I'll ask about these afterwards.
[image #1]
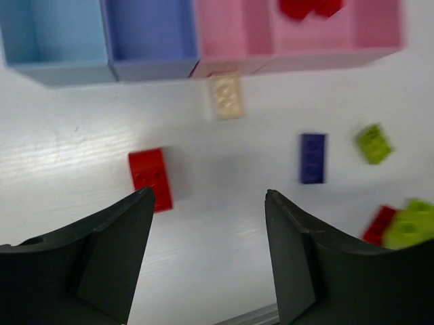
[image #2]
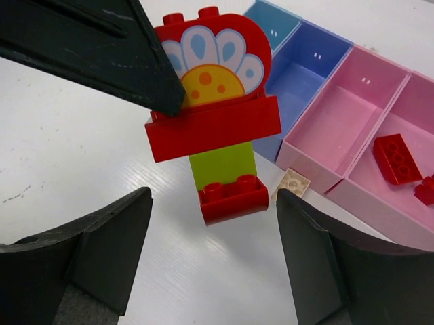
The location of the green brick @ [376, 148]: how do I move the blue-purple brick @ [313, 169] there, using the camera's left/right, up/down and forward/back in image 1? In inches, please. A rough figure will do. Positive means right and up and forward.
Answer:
3, 1, 0
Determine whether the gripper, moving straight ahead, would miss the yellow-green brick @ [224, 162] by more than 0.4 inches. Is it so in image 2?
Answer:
yes
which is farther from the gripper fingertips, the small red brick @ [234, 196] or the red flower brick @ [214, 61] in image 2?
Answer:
red flower brick
